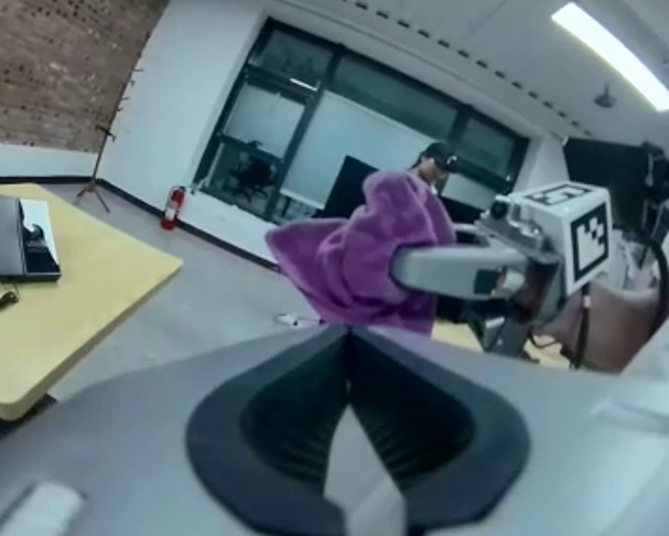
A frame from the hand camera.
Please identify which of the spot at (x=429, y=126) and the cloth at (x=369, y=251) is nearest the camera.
cloth at (x=369, y=251)
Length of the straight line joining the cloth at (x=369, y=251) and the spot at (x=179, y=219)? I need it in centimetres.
296.9
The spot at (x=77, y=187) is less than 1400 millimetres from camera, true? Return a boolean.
false
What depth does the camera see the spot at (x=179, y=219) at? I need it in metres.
2.666
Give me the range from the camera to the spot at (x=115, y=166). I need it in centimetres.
243.9
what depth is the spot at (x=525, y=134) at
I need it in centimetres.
274.3
